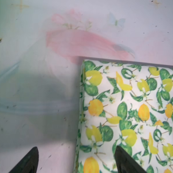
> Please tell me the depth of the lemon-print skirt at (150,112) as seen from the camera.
16.4cm.
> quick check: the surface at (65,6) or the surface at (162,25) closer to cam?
The surface at (65,6).
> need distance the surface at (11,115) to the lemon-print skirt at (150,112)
21.2cm.
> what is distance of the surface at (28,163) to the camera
6.6cm.
